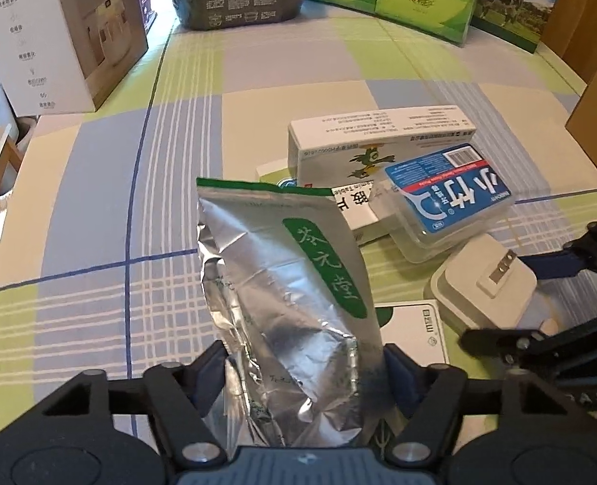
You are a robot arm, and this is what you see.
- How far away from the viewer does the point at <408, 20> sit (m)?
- approximately 0.423 m
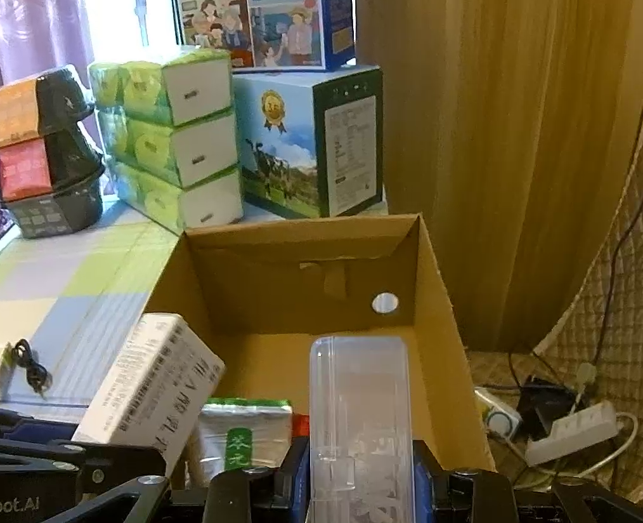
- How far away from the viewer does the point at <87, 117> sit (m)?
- approximately 0.668 m
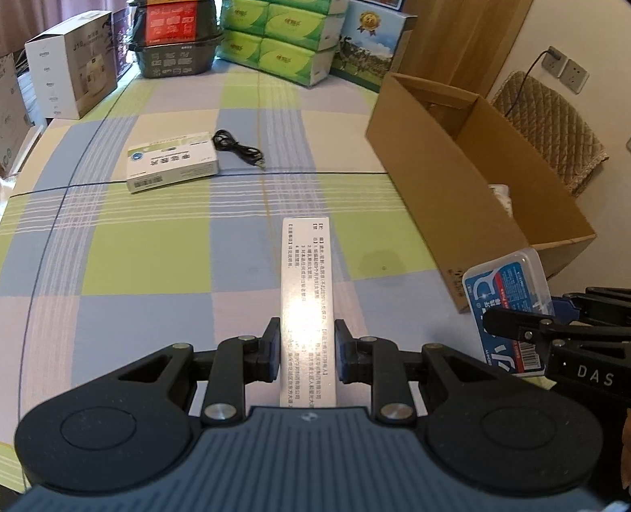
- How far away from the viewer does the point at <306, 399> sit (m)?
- approximately 0.125 m
